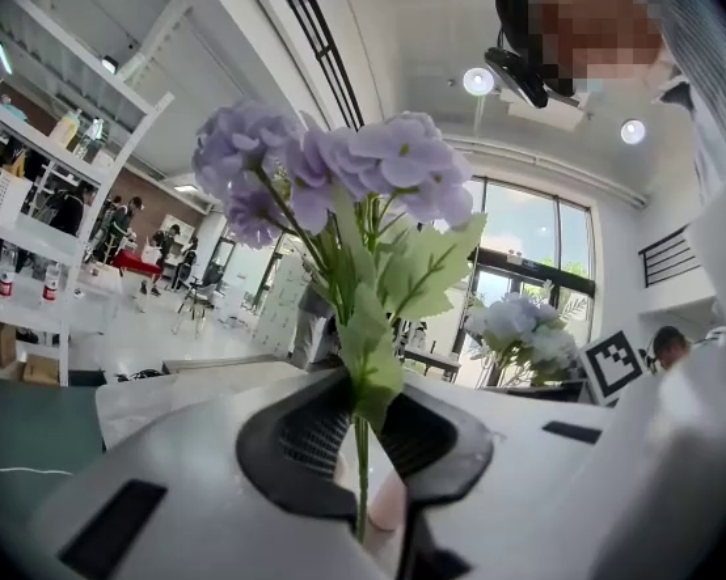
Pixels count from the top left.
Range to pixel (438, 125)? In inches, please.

Roughly 133.2 inches.

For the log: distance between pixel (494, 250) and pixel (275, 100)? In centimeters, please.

Approximately 391.0 centimeters.

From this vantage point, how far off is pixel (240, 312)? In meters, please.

Maybe 4.281 meters.

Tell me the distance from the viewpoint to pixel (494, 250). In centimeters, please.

I'd estimate 326.4 centimeters.

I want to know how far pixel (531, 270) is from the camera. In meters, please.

Close to 3.019 meters.

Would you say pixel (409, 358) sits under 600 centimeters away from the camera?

yes

